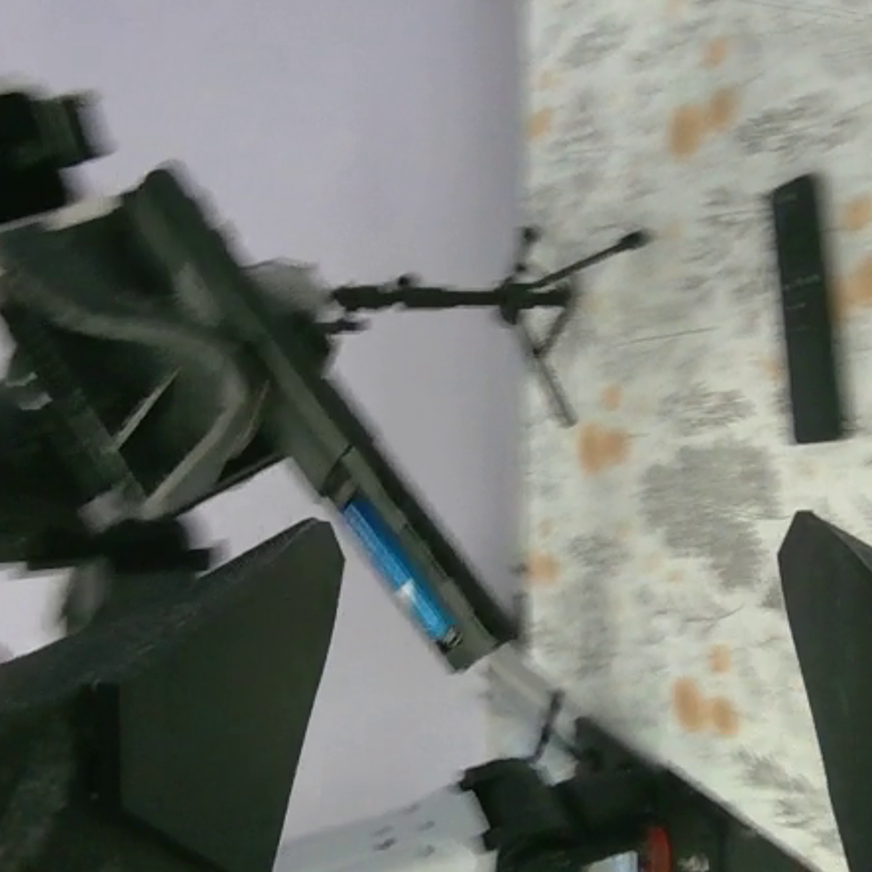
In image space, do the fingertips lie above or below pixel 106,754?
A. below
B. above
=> B. above
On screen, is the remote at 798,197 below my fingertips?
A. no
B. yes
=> A. no
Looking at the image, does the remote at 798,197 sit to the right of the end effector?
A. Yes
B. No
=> A. Yes
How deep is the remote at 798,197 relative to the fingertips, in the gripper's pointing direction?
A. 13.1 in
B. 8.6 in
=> A. 13.1 in
